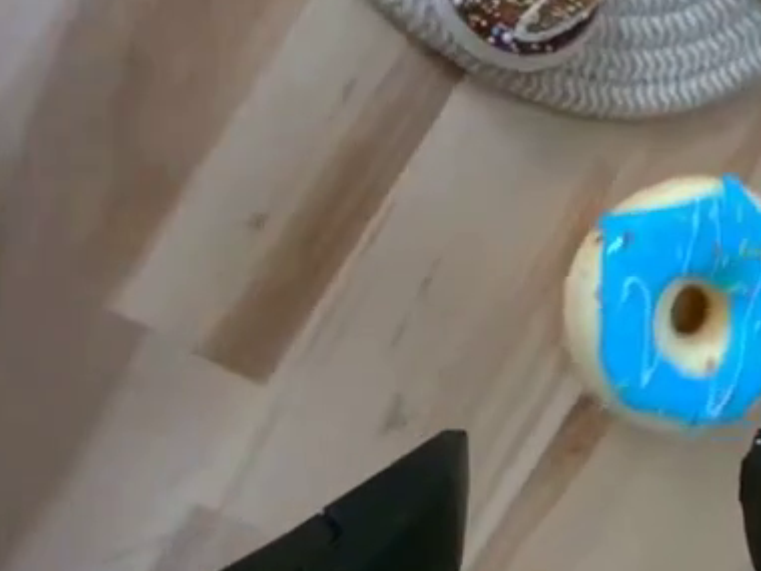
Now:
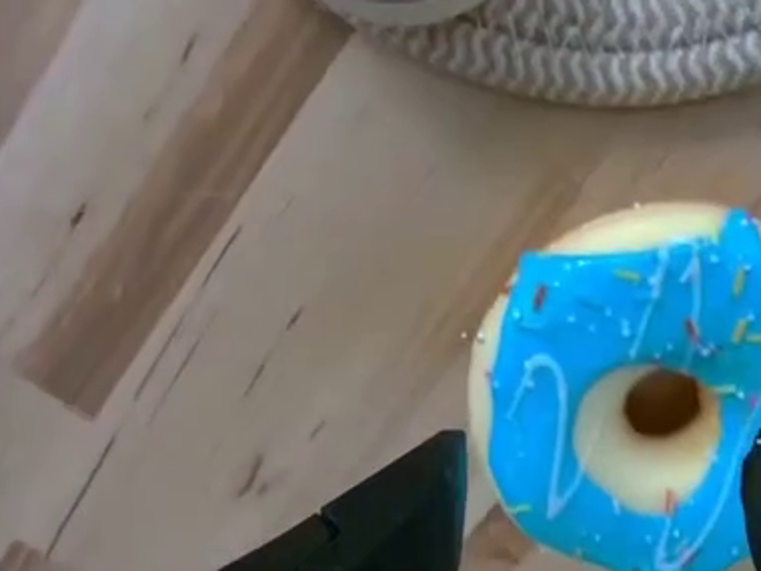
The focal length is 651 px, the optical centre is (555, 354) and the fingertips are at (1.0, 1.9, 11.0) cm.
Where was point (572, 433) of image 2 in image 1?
[653, 326]
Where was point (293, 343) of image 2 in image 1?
[424, 303]
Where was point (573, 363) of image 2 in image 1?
[651, 279]
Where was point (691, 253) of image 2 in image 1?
[713, 200]
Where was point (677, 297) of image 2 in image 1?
[708, 229]
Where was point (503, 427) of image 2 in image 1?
[610, 329]
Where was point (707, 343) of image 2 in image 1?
[725, 258]
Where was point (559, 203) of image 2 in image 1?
[602, 187]
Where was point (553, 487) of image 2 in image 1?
[644, 365]
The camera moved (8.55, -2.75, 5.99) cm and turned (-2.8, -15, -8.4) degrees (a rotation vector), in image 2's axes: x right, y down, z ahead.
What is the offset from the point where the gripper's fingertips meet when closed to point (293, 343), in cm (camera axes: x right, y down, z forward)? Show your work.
Match in image 1: (424, 303)
Lens distortion: small
With the camera's turn undone = (424, 303) rotated by (2.8, 15, 8.4) degrees = (606, 266)
Parallax in x = 606 - 293 = 313 px
Pixels from centre = 606 - 555 = 51 px
Depth = (focal length × move right - pixels from centre × move ahead) / parallax = (651 × 8.55 - 51 × 5.99) / 313 = (5566.05 - 305.49) / 313 = 5260.56 / 313 = 16.8 cm
Right of the camera = (x - centre x) × depth / focal length = (293 - 555) × 16.8 / 651 = -6.8 cm
Down from the camera = (y - centre y) × depth / focal length = (343 - 354) × 16.8 / 651 = -0.3 cm
Offset = (right, down, depth) - fingertips = (-6.8, -0.3, 16.8) - (1.0, 1.9, 11.0) = (-7.8, -2.2, 5.8) cm
Between the fingers? no
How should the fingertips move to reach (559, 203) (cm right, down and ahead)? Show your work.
Match in image 1: (602, 187)
Lens distortion: small
With the camera's turn undone = (602, 187) rotated by (2.8, 15, 8.4) degrees = (811, 164)
Parallax in x = 811 - 559 = 252 px
Pixels from centre = 811 - 555 = 256 px
Depth = (focal length × move right - pixels from centre × move ahead) / parallax = (651 × 8.55 - 256 × 5.99) / 252 = (5566.05 - 1533.44) / 252 = 4032.61 / 252 = 16.0 cm
Right of the camera = (x - centre x) × depth / focal length = (559 - 555) × 16.0 / 651 = 0.1 cm
Down from the camera = (y - centre y) × depth / focal length = (203 - 354) × 16.0 / 651 = -3.7 cm
Offset = (right, down, depth) - fingertips = (0.1, -3.7, 16.0) - (1.0, 1.9, 11.0) = (-0.9, -5.6, 5.0) cm
Between the fingers? no
